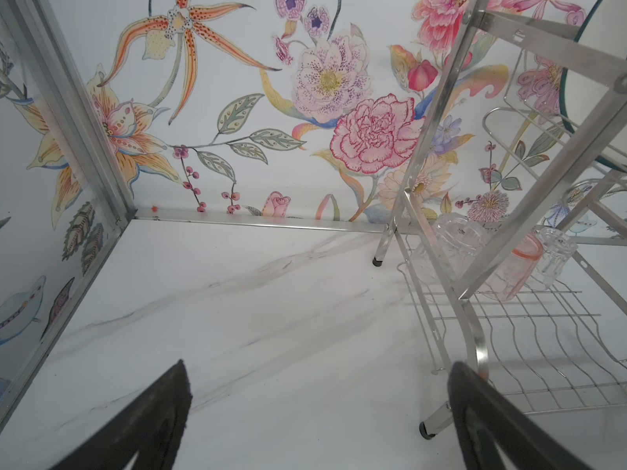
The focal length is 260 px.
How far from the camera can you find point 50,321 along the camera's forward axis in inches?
14.93

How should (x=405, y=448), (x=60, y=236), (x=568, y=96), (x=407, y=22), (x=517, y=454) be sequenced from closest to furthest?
(x=517, y=454) < (x=568, y=96) < (x=405, y=448) < (x=407, y=22) < (x=60, y=236)

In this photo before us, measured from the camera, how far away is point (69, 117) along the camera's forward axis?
14.30 inches

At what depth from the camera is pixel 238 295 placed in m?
0.388

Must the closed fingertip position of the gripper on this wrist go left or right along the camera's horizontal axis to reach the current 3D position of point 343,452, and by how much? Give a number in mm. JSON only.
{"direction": "right", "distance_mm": 31}

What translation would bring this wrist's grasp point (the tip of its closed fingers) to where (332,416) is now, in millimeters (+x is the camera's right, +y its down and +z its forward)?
(21, 143, 207)

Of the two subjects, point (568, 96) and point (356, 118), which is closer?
point (568, 96)

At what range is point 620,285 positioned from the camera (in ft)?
1.641

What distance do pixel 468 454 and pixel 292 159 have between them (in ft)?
1.413

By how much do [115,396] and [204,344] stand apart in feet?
0.312

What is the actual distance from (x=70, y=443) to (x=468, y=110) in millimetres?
642

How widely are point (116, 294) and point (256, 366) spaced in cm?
21.5

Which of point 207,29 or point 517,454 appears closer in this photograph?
point 517,454

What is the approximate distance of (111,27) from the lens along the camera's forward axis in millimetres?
325

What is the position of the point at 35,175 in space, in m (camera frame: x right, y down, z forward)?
(-0.352, -0.070, 0.340)

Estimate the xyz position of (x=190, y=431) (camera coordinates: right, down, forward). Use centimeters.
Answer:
(-12.6, 18.9, 28.0)

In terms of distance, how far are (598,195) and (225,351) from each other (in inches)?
22.88

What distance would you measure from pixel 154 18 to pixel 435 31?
0.363 metres

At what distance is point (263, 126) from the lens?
0.422 m

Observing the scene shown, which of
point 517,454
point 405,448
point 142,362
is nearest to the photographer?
point 517,454

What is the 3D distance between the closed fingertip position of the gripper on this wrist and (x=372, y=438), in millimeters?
262

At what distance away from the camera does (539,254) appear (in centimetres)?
33.3

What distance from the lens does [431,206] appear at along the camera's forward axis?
54.9 cm

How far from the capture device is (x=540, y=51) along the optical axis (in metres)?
0.177

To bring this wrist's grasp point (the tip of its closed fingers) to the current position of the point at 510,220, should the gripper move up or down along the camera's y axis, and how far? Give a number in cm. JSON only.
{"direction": "up", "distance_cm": 5.8}

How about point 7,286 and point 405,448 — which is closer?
point 405,448

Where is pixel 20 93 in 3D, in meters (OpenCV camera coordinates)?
(-0.343, -0.156, 0.314)
